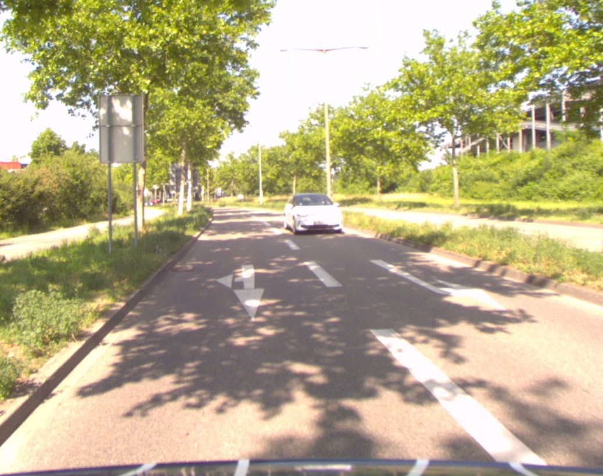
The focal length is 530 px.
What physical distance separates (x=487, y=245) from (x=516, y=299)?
3.56 m

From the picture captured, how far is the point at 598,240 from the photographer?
1674cm

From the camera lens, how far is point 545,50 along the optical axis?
761 inches

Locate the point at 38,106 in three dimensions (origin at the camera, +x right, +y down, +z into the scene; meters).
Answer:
(-9.40, -4.65, 17.51)

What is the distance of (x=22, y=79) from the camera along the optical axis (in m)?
16.0

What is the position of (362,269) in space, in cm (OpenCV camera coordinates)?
(122, 63, 1159)

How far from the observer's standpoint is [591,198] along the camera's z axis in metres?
39.0

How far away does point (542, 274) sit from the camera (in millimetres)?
8807

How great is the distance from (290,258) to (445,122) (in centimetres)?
2420

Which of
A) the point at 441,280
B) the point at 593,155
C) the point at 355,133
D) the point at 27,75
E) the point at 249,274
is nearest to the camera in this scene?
the point at 441,280

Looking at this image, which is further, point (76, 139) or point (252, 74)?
point (76, 139)

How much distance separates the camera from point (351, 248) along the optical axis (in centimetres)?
1548

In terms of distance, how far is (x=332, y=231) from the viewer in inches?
832

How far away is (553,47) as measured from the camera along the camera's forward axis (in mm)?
19950

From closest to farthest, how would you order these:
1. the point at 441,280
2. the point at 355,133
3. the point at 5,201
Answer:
the point at 441,280, the point at 5,201, the point at 355,133

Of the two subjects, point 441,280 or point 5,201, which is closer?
point 441,280

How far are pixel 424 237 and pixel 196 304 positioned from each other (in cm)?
778

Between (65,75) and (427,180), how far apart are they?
219ft

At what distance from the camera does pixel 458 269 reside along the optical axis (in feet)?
37.0

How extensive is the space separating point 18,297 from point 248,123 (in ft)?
83.9

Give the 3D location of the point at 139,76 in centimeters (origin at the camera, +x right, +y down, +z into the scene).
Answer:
(-605, -591, 1848)

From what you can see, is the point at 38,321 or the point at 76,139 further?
the point at 76,139

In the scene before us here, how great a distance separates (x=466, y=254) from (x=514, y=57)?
1271cm
